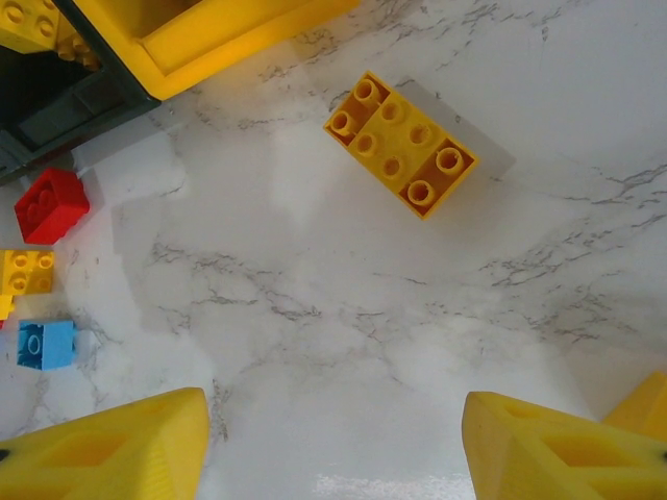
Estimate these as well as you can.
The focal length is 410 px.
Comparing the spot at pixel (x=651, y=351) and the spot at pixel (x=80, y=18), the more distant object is the spot at pixel (x=80, y=18).
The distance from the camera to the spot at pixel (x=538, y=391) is 0.159 metres.
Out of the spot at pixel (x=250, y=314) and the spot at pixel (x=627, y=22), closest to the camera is the spot at pixel (x=627, y=22).
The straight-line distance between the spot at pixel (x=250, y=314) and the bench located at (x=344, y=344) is 0.057 metres.
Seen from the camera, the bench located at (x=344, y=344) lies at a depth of 0.196 metres.
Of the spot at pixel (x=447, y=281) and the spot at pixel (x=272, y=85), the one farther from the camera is the spot at pixel (x=272, y=85).
